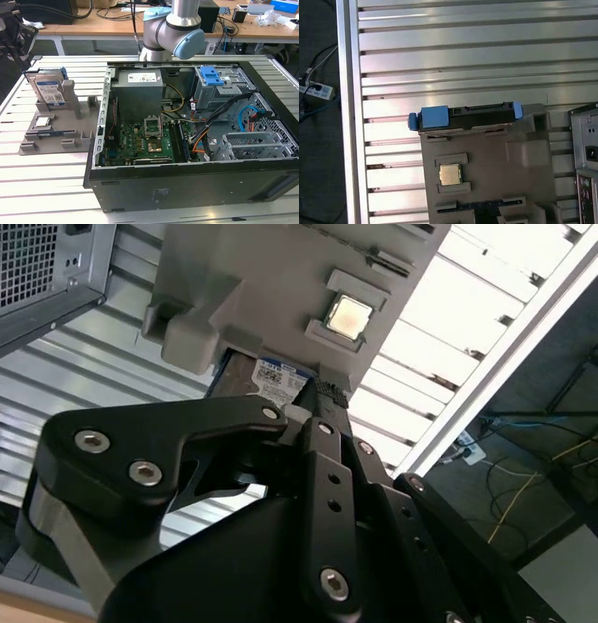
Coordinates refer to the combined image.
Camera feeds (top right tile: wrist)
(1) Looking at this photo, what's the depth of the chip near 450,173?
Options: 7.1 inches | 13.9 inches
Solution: 13.9 inches
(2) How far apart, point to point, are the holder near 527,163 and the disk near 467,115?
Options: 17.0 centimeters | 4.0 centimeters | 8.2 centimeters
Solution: 8.2 centimeters
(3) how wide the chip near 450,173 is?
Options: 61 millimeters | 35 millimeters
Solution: 35 millimeters
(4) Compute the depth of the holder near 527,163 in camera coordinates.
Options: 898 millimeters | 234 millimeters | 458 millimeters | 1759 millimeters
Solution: 234 millimeters
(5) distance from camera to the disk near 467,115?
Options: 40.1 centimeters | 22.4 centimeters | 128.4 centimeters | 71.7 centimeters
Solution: 22.4 centimeters
